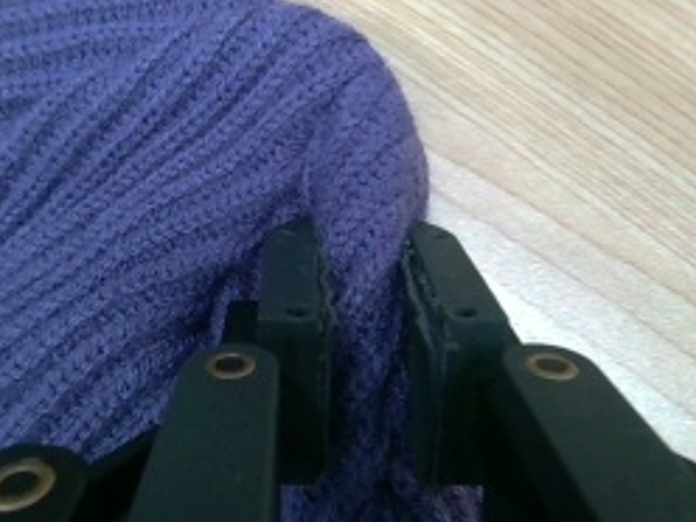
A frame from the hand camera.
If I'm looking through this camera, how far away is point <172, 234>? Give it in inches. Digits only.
3.9

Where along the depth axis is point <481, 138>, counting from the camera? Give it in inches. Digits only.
4.9

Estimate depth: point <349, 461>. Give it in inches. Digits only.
3.6

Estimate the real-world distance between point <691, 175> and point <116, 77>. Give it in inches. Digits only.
4.4

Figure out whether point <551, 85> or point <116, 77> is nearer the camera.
point <116, 77>

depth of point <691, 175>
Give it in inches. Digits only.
4.9

